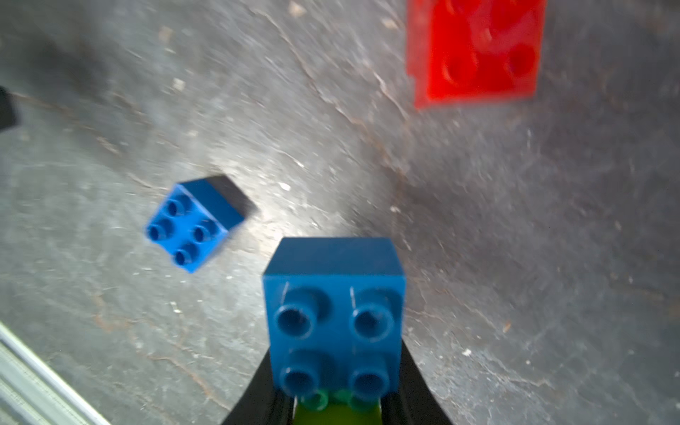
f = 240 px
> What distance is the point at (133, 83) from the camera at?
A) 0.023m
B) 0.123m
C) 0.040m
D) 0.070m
B)
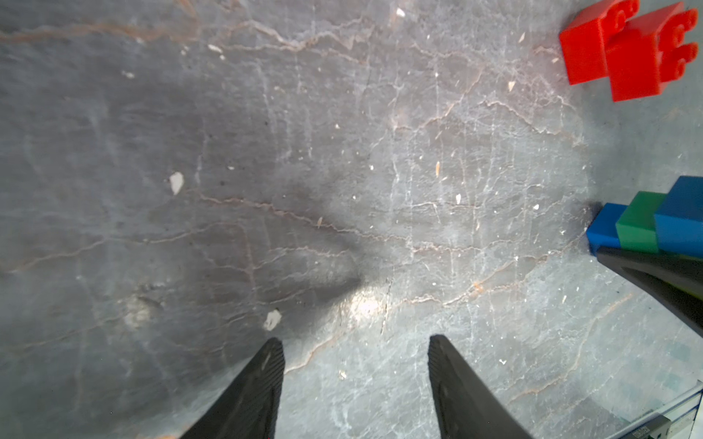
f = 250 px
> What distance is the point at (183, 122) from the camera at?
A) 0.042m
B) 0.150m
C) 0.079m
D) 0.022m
C)
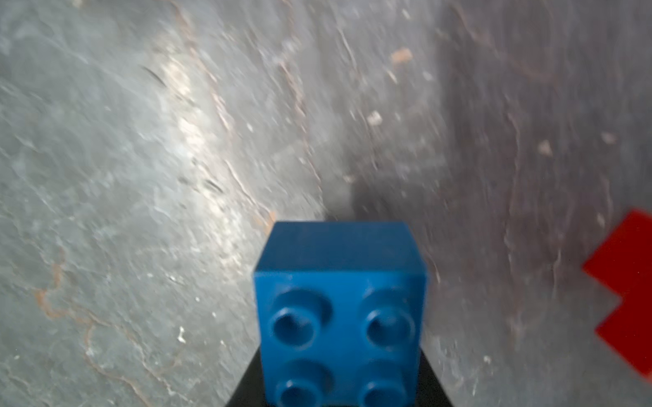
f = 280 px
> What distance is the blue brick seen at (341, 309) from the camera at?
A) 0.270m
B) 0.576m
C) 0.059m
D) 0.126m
C)
